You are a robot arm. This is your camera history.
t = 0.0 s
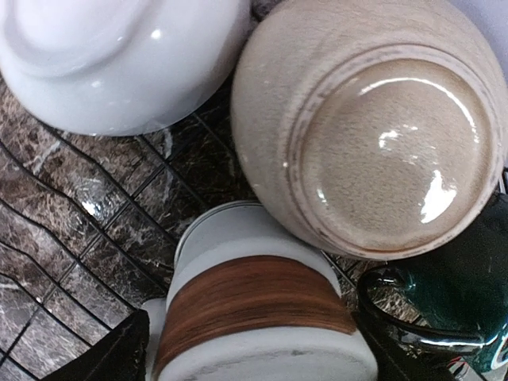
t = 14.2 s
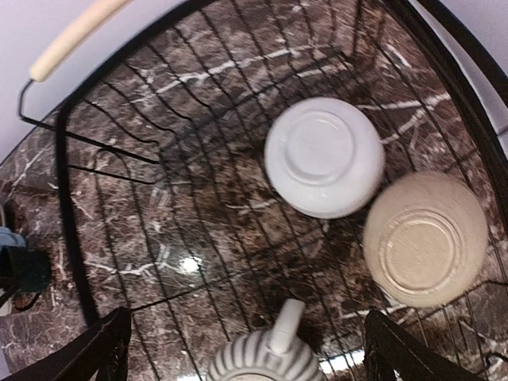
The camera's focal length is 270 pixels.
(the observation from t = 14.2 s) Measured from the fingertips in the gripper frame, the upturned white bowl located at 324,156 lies 0.058 m right, 0.025 m up and 0.129 m forward.
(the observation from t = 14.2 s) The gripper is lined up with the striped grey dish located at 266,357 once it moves 0.014 m right and 0.099 m down.
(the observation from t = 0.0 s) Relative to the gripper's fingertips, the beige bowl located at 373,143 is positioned 0.029 m right, 0.072 m up and 0.006 m back.
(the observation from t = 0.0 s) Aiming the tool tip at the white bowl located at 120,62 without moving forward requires 0.037 m left and 0.092 m up.
